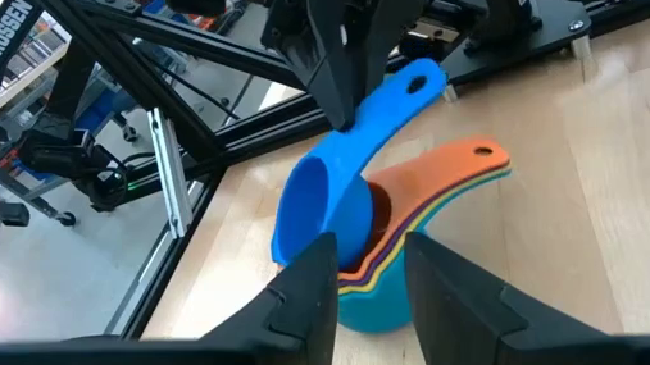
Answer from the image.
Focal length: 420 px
**What's the distance to the spot at x=340, y=137 from the camera position?
A) 97 mm
B) 202 mm
C) 46 mm**
B

**Report the depth value at the spot at x=485, y=226.
A) 136 mm
B) 489 mm
C) 258 mm
D) 72 mm**
C

**Find the distance between the spot at x=12, y=246 and the spot at x=437, y=165.
A) 40464 mm
B) 8408 mm
C) 18445 mm
D) 3833 mm**
D

**How much farther from the camera is the spot at x=437, y=165 than the spot at x=435, y=308?
A) 142 mm
B) 298 mm**
A

**Is the spot at x=12, y=246 in front of the spot at x=199, y=45, as seen from the camera?
A) No
B) Yes**
A

**Is the separation between the spot at x=444, y=299 and the camera under 30 mm?
A) Yes
B) No**
B

